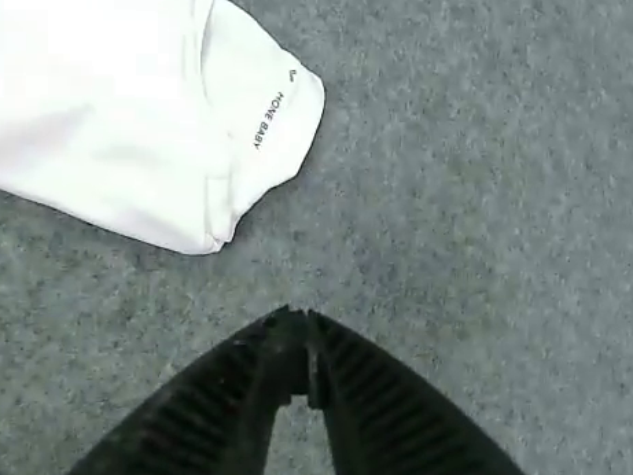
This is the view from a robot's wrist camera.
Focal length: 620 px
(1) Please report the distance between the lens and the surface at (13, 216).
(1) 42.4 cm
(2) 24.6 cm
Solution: 2
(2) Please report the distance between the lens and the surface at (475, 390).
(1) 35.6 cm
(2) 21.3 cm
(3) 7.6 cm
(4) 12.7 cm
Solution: 1
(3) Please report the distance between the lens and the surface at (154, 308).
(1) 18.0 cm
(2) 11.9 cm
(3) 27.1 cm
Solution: 3
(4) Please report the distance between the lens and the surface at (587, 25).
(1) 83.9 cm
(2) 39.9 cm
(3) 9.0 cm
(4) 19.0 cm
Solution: 2
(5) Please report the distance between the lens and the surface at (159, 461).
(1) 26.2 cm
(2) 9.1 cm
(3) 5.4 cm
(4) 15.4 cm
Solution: 2
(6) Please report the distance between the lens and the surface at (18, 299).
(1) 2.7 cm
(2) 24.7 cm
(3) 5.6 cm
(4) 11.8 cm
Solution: 2
